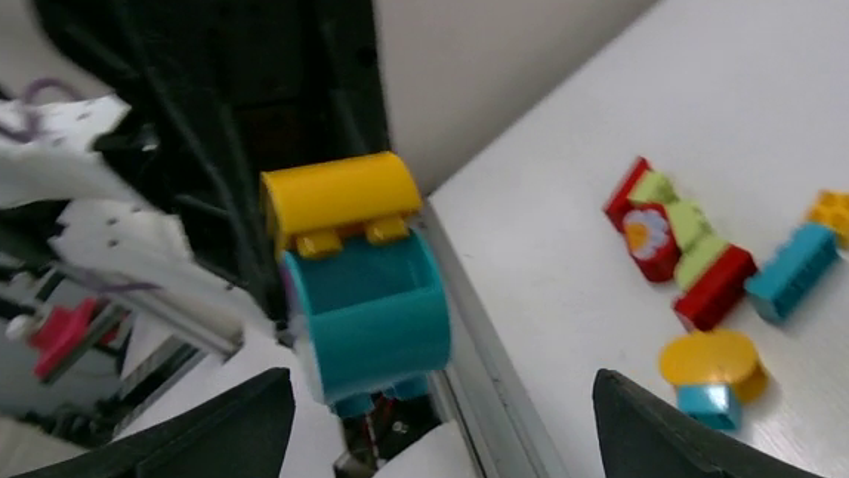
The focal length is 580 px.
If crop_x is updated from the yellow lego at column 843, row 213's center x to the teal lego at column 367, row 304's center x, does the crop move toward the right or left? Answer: Left.
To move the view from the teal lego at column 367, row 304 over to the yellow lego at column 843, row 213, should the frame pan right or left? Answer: Right.
